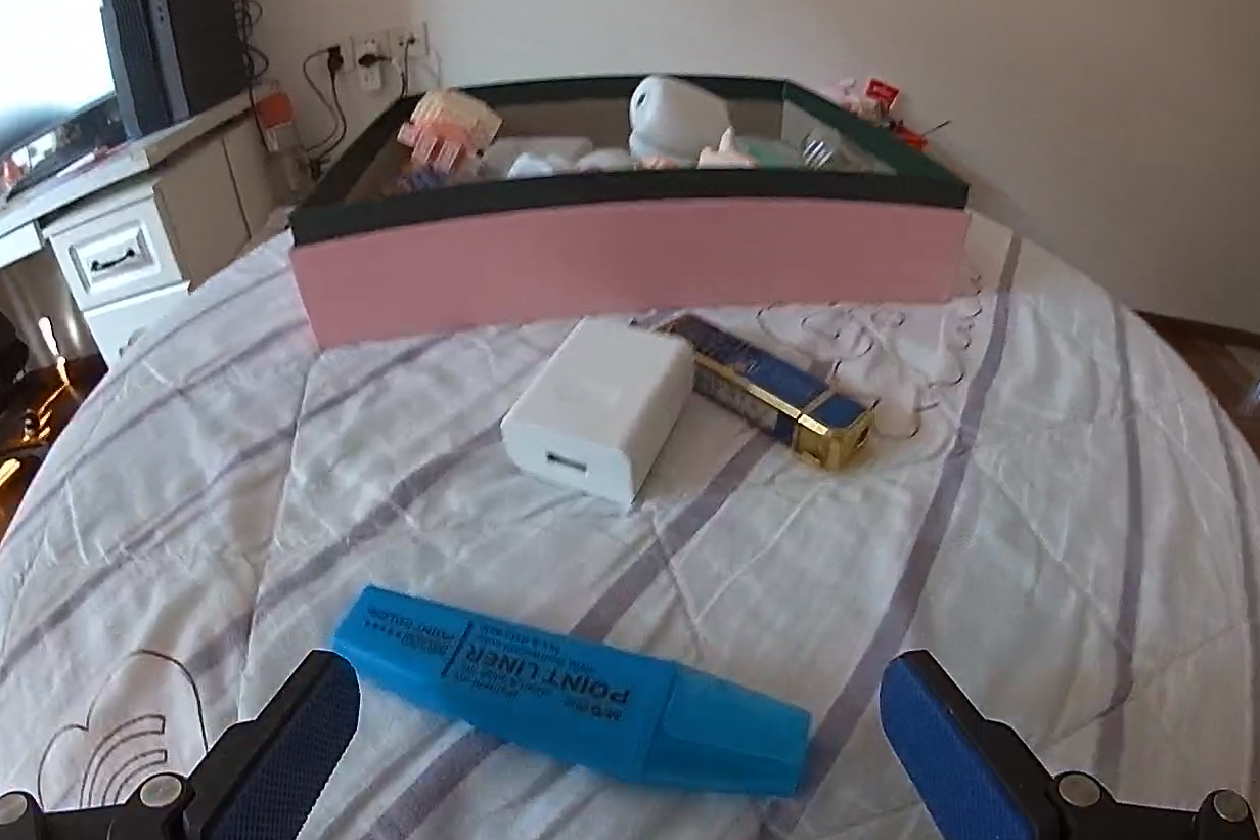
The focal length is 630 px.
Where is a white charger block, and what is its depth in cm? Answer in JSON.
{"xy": [599, 410], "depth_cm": 16.8}
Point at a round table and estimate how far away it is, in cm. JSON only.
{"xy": [1039, 579], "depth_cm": 14.2}
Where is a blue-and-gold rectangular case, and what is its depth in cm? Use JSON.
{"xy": [773, 390], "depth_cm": 18.5}
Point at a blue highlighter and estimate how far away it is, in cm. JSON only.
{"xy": [574, 697], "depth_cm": 11.5}
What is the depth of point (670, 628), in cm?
14.0
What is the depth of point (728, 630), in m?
0.139
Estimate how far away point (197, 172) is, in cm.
84.8
